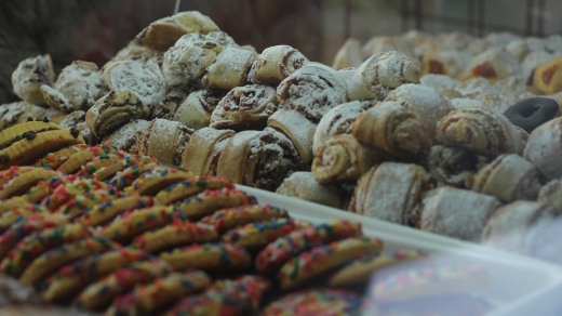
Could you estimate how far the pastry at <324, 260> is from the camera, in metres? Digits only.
0.595
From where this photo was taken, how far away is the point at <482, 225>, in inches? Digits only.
26.6
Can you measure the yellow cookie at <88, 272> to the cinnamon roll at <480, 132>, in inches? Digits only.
11.7
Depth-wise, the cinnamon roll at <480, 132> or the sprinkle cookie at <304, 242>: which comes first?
sprinkle cookie
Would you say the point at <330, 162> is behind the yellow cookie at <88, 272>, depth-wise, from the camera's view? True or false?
True.
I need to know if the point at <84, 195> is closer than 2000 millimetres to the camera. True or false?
True.
